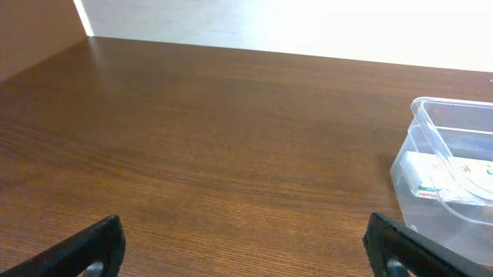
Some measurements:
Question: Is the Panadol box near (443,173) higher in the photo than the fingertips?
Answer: yes

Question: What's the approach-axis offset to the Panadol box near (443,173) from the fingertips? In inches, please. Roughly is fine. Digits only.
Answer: 4

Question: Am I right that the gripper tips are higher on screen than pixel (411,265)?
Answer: yes

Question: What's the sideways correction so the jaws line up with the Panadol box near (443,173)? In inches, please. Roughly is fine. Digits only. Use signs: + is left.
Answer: -6

